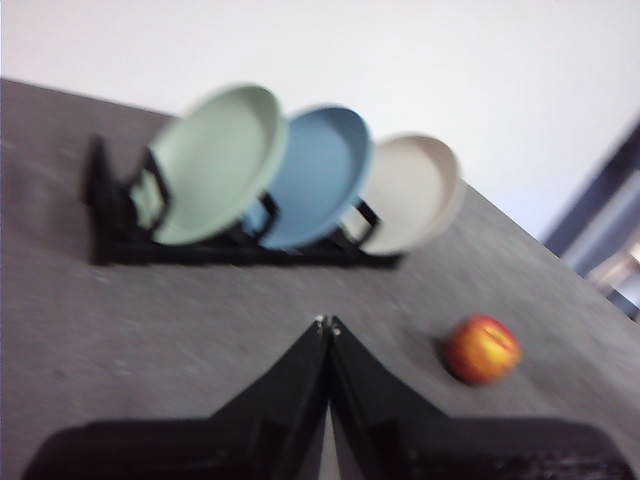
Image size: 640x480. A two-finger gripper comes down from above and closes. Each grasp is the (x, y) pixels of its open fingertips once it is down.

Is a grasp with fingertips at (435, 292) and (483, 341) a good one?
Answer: No

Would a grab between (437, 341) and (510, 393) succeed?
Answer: No

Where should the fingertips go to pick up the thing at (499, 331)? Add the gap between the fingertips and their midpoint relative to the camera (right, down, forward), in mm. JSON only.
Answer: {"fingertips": [[448, 324], [512, 377]], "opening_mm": 87, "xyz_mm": [172, 124, 517]}

